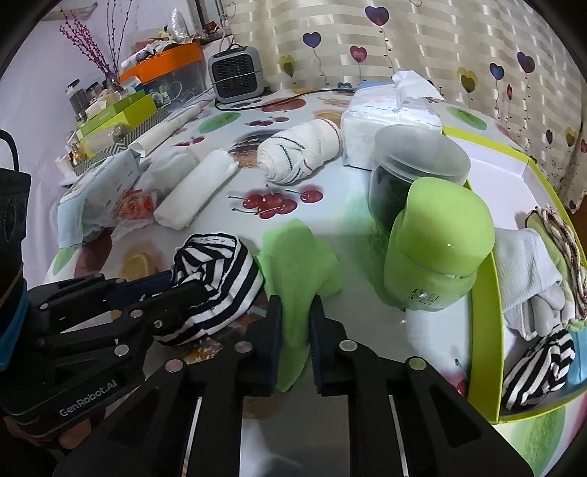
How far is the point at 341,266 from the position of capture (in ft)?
0.472

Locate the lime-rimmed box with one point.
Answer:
(484,294)

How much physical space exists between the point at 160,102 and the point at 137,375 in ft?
2.563

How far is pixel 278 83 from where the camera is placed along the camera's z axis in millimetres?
521

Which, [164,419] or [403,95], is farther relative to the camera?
[403,95]

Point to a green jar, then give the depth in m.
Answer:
(438, 253), 0.078 m

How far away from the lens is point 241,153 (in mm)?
255

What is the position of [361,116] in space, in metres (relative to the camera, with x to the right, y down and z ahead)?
(0.057, -0.107, 0.159)

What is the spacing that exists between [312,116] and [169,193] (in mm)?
233

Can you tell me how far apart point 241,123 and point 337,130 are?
207 millimetres

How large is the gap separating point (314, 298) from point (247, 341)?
0.157 feet

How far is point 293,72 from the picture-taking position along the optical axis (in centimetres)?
48.3

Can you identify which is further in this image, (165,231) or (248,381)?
(165,231)

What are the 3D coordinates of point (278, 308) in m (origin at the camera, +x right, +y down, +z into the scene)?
(-0.007, 0.030, 0.106)

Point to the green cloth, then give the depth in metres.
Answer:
(299, 264), 0.127 metres

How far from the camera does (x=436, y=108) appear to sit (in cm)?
30.9

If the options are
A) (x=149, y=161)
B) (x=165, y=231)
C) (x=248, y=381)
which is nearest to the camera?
(x=248, y=381)

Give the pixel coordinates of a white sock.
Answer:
[525, 272]

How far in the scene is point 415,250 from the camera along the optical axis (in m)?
0.088

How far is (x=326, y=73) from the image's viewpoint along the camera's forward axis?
459 millimetres

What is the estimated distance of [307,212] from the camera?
0.582ft
